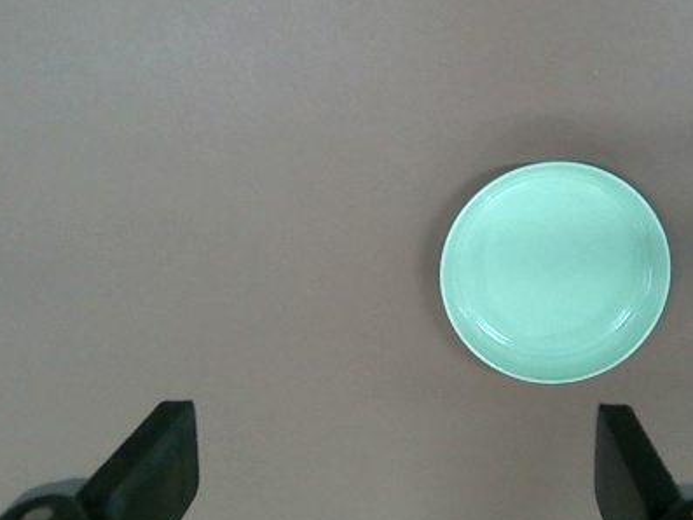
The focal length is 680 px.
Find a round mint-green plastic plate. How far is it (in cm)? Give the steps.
Pixel: (555, 259)
Edges: (440, 273), (669, 273)
Size in the image = 669 − 440 = 229 px
Real size ≈ 19.9 cm
Distance = focal length × real size ÷ size in the image = 680 × 19.9 ÷ 229 = 59.1 cm
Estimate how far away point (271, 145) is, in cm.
59.3
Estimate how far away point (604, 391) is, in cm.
63.3
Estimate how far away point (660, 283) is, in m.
0.59
